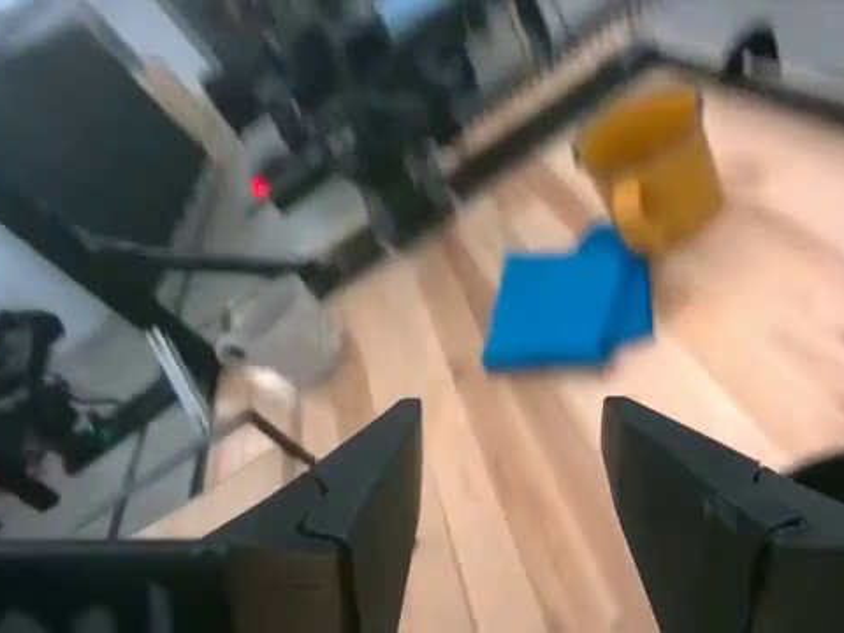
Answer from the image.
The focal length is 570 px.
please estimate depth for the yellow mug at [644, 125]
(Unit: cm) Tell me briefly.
The camera is separated from the yellow mug at [644, 125] by 51.9 cm.
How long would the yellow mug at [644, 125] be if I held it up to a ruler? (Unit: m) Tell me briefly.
The estimate for the length of the yellow mug at [644, 125] is 0.142 m.
